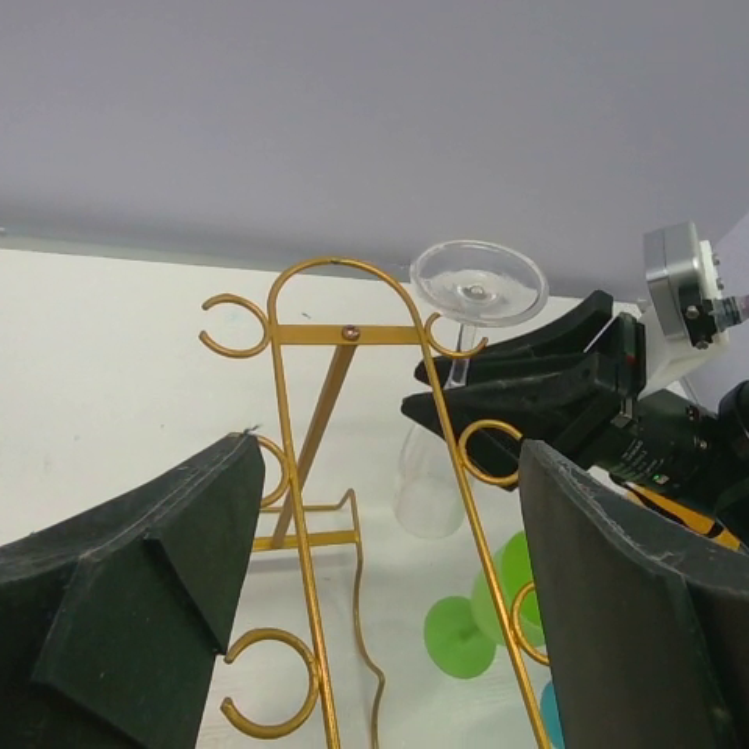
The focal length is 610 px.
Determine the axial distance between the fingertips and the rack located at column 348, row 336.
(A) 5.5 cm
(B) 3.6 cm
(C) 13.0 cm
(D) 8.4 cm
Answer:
(C)
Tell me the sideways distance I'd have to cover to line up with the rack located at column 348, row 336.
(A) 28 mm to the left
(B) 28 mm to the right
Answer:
(A)
